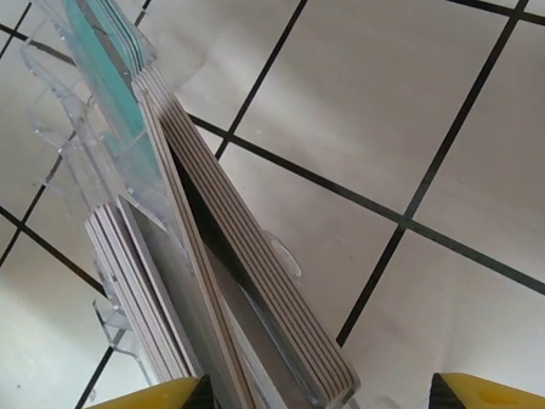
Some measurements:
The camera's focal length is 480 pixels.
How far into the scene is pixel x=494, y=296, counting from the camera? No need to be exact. Pixel x=494, y=296 sits about 17 cm away.
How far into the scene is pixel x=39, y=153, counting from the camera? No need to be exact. Pixel x=39, y=153 sits about 30 cm away.
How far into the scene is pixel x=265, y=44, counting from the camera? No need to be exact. Pixel x=265, y=44 sits about 25 cm away.
